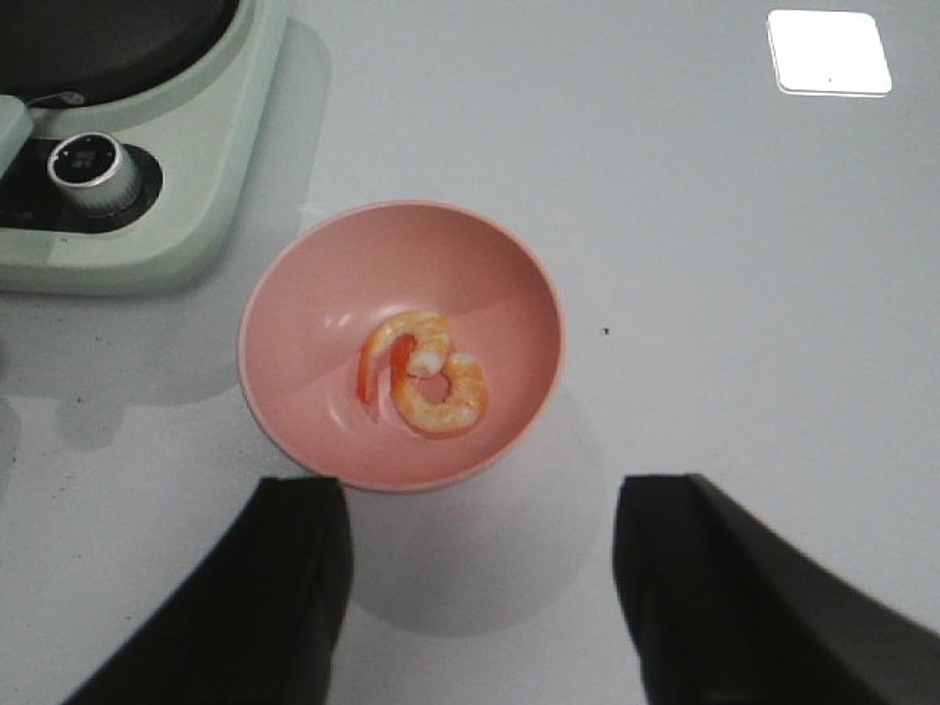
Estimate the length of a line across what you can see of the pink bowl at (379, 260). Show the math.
True span ~ 13.3 cm
Edges: (238, 346), (563, 346)
Apparent span = 563 - 238 = 325 px
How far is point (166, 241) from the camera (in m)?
0.322
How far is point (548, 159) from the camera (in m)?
0.418
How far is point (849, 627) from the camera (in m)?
0.074
